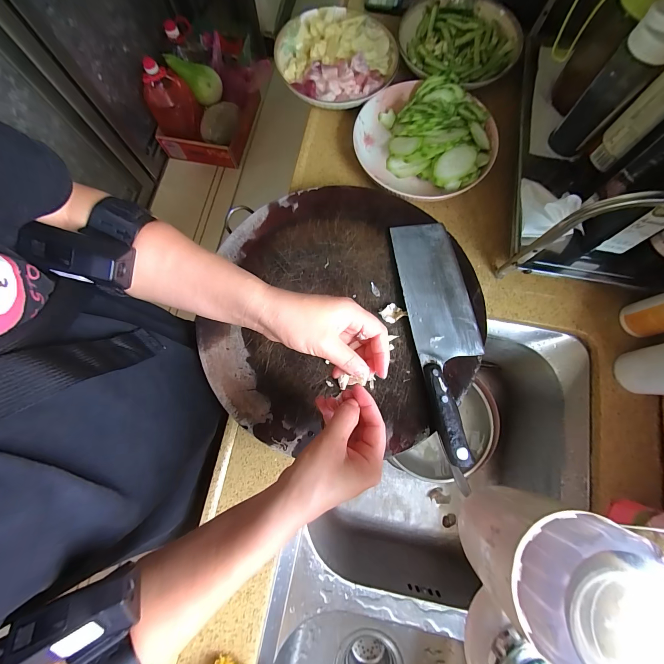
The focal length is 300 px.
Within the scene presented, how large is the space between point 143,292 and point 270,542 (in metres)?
0.23

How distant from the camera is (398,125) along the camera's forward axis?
47.1 centimetres

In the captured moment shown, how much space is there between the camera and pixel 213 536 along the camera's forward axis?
242 millimetres

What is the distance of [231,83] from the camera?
4.079 ft

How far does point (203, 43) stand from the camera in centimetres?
131.2

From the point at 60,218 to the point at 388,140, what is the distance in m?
0.45

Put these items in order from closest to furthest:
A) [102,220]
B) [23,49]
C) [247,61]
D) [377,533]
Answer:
[102,220], [377,533], [23,49], [247,61]

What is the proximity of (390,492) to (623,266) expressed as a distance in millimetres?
494

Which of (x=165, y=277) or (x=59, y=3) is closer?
(x=165, y=277)

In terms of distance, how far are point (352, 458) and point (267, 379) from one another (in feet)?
0.52

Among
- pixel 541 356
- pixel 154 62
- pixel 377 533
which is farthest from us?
pixel 154 62

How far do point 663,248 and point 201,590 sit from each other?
576 millimetres

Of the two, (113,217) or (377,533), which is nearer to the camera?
(113,217)

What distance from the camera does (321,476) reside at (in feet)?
0.76

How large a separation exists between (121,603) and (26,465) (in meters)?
0.11

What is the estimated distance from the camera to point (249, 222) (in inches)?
16.51

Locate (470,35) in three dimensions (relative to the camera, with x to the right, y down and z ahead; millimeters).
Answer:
(230, -493, 506)

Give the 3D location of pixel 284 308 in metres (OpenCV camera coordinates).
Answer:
(-0.039, -0.019, 0.245)

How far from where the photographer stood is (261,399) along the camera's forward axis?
14.25 inches

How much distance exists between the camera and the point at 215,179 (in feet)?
4.80

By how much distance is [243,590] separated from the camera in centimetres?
35.3

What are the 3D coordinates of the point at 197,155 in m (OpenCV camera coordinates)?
(-0.565, -0.742, 1.281)

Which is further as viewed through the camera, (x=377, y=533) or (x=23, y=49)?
(x=23, y=49)
